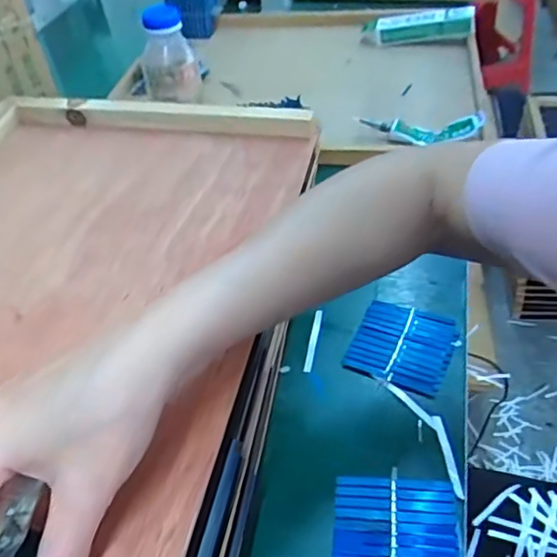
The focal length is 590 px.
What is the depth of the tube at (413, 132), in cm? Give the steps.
Endpoints: (360, 123), (485, 117)
Actual size ≈ 14.0 cm
Size in the image = √((485 - 360)² + (123 - 117)²) = 125 px
Depth = focal length · actual size / size in the image = 590 · 14.0 / 125 = 66.1 cm
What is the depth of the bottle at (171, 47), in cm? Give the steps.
Endpoints: (159, 3), (178, 102)
Actual size ≈ 11.1 cm
Size in the image = √((178 - 159)² + (102 - 3)²) = 101 px
Depth = focal length · actual size / size in the image = 590 · 11.1 / 101 = 64.8 cm
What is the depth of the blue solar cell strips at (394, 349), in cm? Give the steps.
Endpoints: (358, 328), (450, 362)
Actual size ≈ 7.8 cm
Size in the image = √((450 - 358)² + (362 - 328)²) = 98 px
Depth = focal length · actual size / size in the image = 590 · 7.8 / 98 = 47.0 cm
